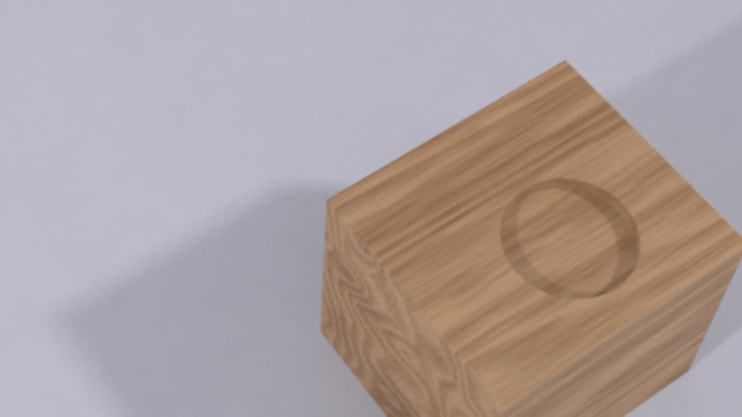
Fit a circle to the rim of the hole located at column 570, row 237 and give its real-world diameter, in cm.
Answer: 2.8
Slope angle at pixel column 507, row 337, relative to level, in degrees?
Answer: 0
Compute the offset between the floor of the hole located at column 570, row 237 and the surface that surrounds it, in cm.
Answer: 0.4
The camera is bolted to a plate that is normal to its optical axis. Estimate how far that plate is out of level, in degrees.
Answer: 32
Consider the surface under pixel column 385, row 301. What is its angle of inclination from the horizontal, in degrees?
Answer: 90
